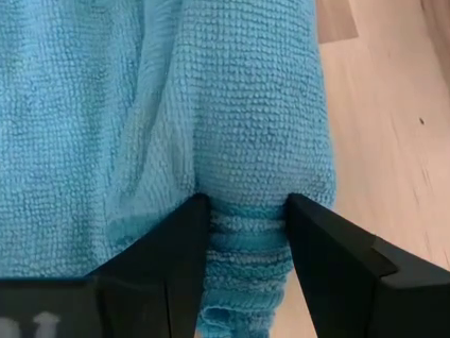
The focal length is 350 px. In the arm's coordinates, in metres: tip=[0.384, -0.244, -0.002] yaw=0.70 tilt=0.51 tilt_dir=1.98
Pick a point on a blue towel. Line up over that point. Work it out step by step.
Blue towel: at (120, 67)
Spot straight below the gripper: (243, 210)
Error right in the picture ≈ -0.039 m
Error up in the picture ≈ 0.046 m
Picture right, in the arm's axes = (cos(yaw), sin(yaw)) = (cos(0.70), sin(0.70)) = (0.765, 0.644)
Picture up, in the arm's axes = (-sin(yaw), cos(yaw)) = (-0.644, 0.765)
Move = error right × picture right + error up × picture up = -0.039 × (0.765, 0.644) + 0.046 × (-0.644, 0.765) = (-0.059, 0.010) m
Target = tip + move = (0.384, -0.244) + (-0.059, 0.010) = (0.325, -0.234) m
Distance to move = √((-0.059)² + 0.010²) = 0.060 m
Lined up already (within 0.02 m)? 0.060 ≥ 0.02, so no
